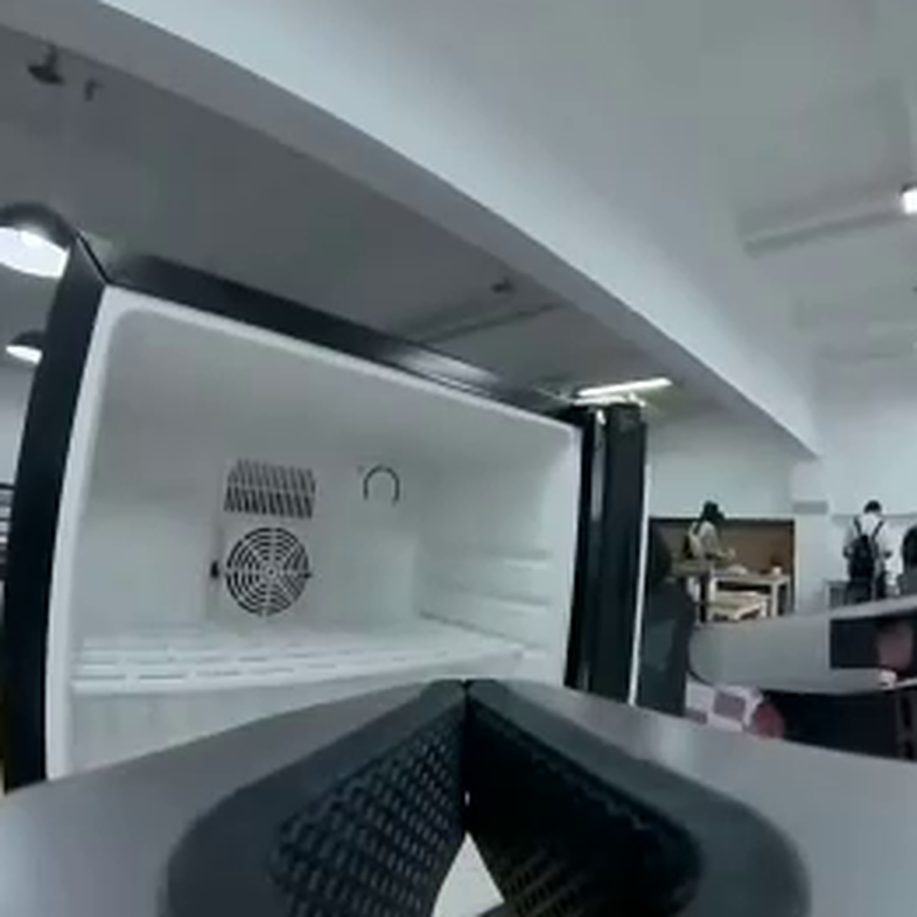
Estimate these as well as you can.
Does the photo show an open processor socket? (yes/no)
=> No
